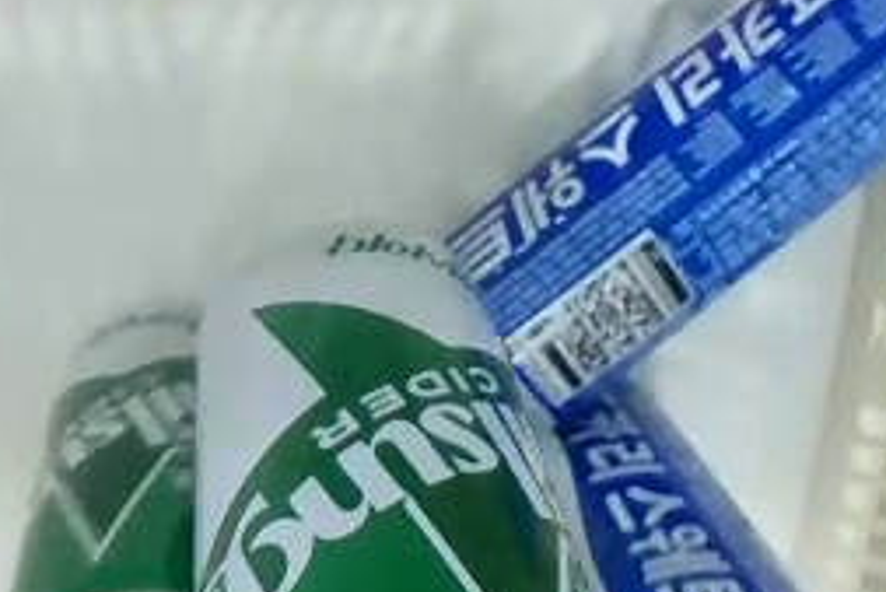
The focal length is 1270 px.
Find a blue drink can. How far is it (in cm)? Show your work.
Position in the image: (821, 68)
Edge pixels: (642, 84), (774, 248)
Span in pixels = sqrt((774 - 642)^2 + (248 - 84)^2) = 211 px
Actual span: about 5.0 cm
Depth = focal length * actual span / span in pixels = 1270 * 5.0 / 211 = 30.1 cm
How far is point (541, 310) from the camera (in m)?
0.29
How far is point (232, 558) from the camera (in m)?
0.15
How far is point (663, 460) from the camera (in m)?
0.27
